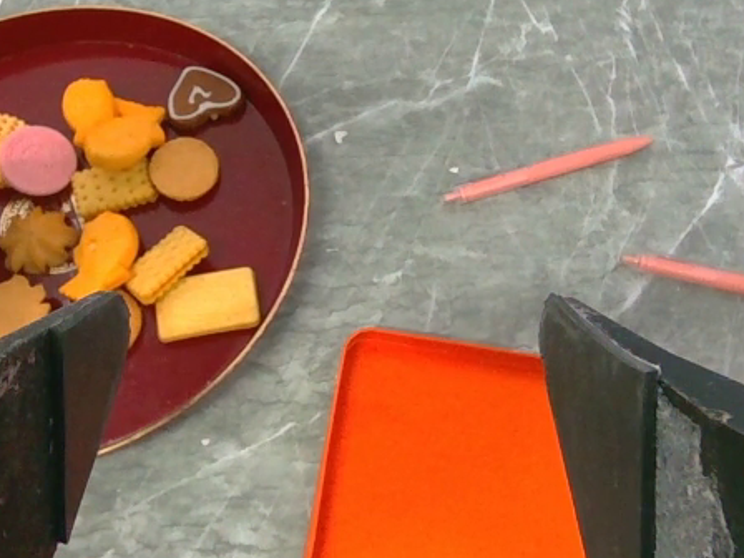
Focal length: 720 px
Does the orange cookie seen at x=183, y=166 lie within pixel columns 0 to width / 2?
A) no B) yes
B
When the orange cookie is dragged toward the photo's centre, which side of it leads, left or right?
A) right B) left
A
